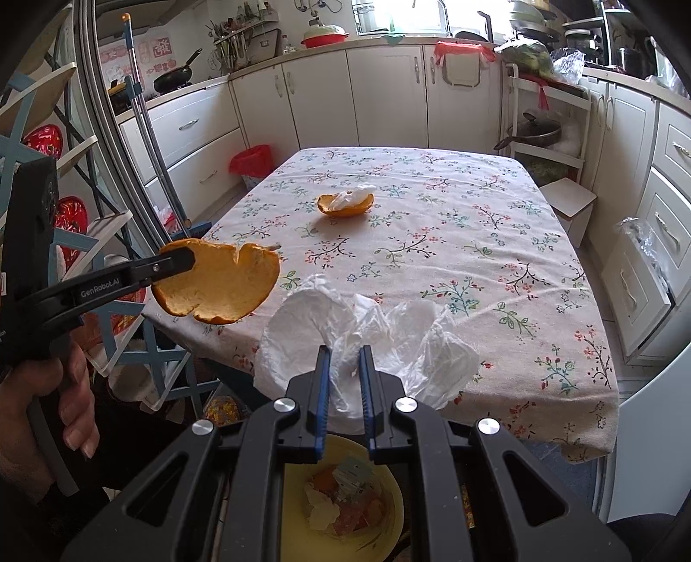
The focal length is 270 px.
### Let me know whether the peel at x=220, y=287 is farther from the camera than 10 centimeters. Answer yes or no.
Yes.

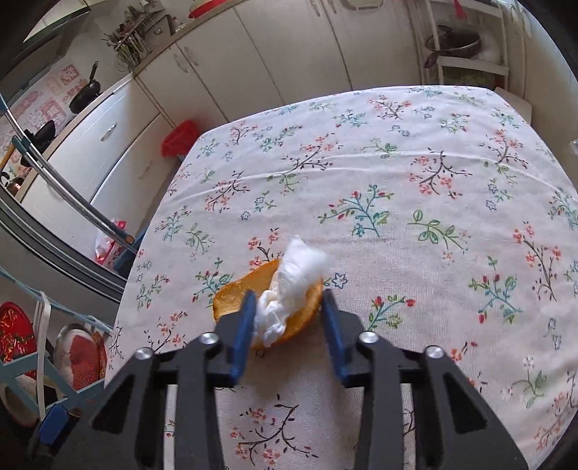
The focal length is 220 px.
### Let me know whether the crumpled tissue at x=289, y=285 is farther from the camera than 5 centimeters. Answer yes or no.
Yes.

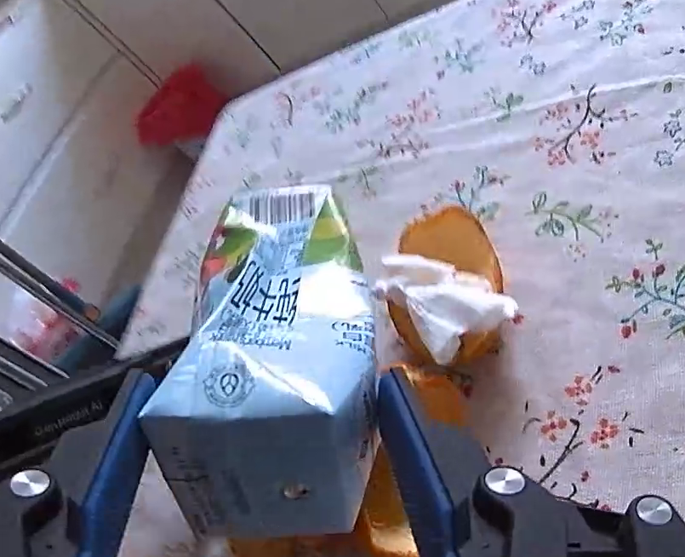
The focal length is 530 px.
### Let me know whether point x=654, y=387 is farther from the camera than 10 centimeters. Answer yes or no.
Yes.

